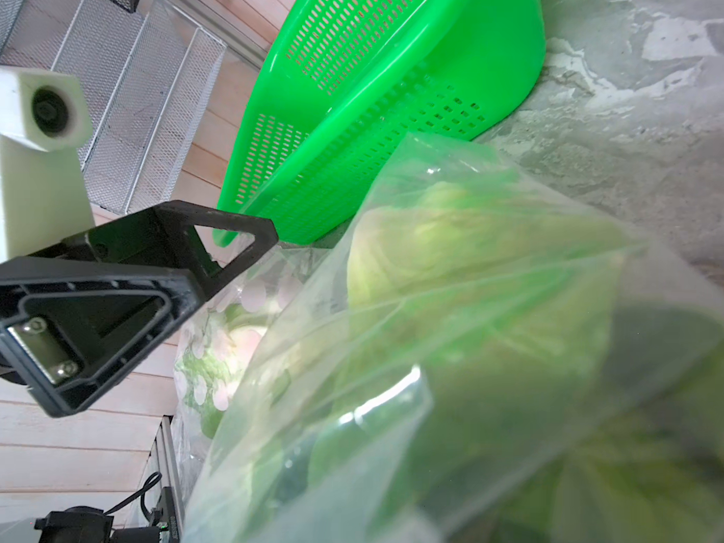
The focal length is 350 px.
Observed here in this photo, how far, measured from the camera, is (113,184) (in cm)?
63.9

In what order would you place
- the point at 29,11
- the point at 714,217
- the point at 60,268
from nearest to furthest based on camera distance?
the point at 714,217 < the point at 60,268 < the point at 29,11

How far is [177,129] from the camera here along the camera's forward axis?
0.670 metres

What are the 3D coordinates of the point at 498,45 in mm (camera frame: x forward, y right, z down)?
(184, 74, -113)

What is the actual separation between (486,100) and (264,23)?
2.005 ft

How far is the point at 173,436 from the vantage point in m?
0.651

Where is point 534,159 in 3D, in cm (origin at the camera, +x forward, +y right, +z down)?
(19.9, 10.3, -6.2)

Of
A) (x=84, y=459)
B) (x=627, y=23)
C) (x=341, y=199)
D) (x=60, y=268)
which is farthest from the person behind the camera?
(x=84, y=459)

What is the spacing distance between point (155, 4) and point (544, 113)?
709 mm

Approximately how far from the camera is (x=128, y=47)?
2.057 ft

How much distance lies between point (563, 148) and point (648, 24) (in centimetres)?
6.5

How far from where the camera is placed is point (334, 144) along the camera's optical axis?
0.786 feet

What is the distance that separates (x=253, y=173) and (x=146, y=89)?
14.18 inches

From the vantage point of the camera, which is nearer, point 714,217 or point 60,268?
point 714,217

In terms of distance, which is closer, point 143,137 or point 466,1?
point 466,1

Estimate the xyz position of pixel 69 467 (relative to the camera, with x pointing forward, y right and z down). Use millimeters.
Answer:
(694, -539, 343)

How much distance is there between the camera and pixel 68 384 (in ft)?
0.505

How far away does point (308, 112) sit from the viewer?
0.490 meters

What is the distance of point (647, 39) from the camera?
0.540ft

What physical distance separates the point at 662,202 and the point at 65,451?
0.929 meters

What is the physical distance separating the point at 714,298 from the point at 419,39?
0.155 metres

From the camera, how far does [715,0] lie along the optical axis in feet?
0.472
